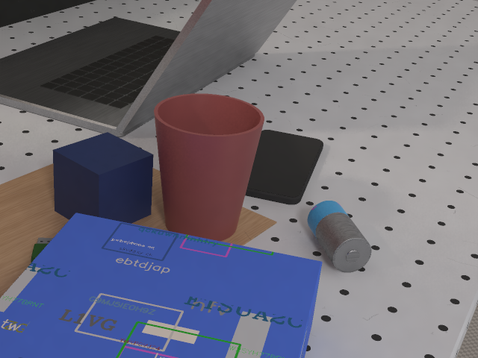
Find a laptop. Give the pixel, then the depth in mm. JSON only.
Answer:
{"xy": [125, 58], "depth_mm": 974}

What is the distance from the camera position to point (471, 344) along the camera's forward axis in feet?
5.96

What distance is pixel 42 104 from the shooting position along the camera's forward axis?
0.82m

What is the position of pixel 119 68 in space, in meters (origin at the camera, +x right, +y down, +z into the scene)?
(-0.152, -0.141, 0.942)

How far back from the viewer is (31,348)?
0.40m

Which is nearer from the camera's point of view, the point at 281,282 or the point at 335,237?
the point at 281,282

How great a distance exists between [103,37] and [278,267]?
654 mm

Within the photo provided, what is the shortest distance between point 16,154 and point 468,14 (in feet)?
3.28

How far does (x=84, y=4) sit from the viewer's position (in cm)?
124.0

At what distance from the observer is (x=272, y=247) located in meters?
0.62

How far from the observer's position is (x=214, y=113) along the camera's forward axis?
24.94 inches

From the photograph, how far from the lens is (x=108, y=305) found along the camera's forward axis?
1.437 feet

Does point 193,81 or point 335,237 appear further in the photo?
point 193,81

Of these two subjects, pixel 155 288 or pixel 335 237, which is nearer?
pixel 155 288

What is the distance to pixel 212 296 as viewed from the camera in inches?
17.91

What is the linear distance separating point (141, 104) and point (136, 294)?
0.34m

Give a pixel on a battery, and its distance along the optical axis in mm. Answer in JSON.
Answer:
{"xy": [339, 236], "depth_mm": 585}

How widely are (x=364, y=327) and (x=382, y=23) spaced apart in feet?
2.88

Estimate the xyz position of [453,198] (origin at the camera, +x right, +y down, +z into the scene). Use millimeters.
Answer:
(211, 19, 728)
